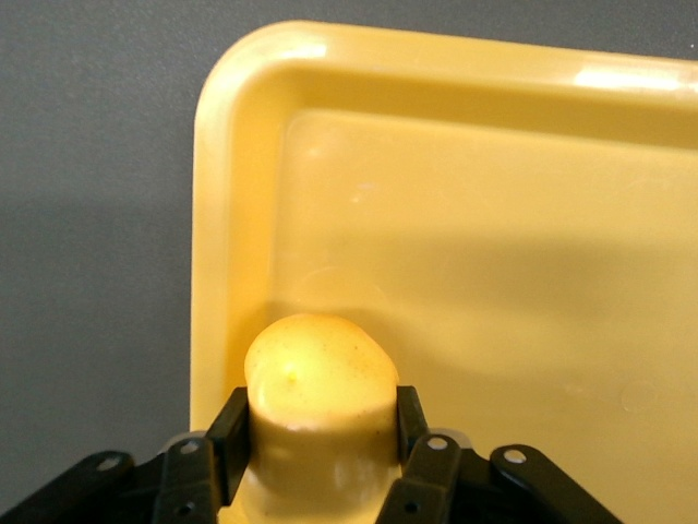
**Question:** Is the point at <407, 168> nearer the camera than the potato, or is it the reverse? (Use 'can't see it' if it's out of view.)
**Answer:** The potato.

